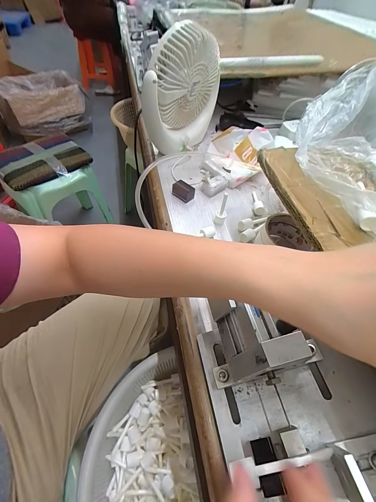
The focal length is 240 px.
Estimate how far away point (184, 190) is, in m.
0.450
